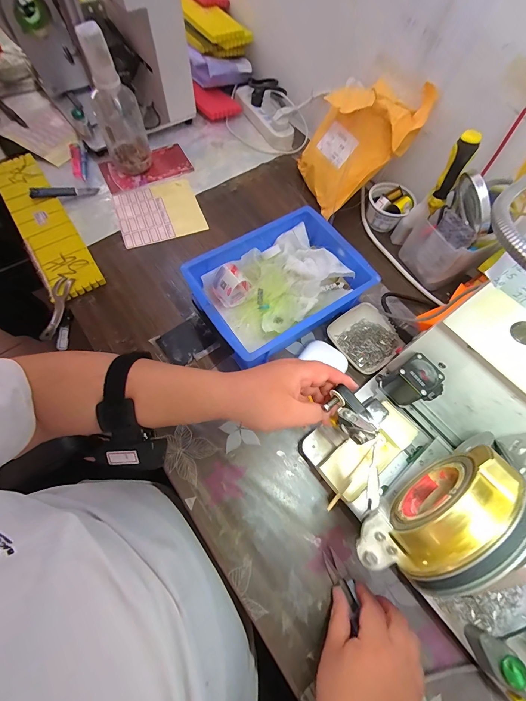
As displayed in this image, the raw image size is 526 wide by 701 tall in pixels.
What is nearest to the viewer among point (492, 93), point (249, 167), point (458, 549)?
point (458, 549)

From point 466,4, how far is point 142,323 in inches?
23.75

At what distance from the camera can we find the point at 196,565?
1.048 feet

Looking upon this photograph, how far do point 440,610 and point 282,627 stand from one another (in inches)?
6.75

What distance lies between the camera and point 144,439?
31.8 cm

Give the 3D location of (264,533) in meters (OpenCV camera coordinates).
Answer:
(0.002, 0.223, 0.365)

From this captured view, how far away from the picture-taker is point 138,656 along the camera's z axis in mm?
243

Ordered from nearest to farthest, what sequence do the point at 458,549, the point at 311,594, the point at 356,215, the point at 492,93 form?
the point at 458,549 → the point at 311,594 → the point at 492,93 → the point at 356,215

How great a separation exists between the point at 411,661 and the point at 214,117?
930 millimetres

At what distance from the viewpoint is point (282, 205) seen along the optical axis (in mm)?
602

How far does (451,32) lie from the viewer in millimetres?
400

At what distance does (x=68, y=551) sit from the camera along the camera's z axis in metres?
0.25

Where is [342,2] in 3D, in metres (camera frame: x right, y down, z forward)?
(0.131, -0.576, 0.495)

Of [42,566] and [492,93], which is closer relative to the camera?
[42,566]

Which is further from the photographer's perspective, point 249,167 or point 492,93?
point 249,167

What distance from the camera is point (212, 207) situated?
0.58 meters

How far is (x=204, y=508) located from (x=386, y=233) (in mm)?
559

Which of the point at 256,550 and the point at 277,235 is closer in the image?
the point at 256,550

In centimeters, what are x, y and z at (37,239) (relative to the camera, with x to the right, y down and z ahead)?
(-38.7, -19.2, 51.4)

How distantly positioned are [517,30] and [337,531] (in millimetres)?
632

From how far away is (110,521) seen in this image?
32.1 centimetres

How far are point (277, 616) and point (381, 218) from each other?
610mm

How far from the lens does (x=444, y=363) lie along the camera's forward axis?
347 millimetres
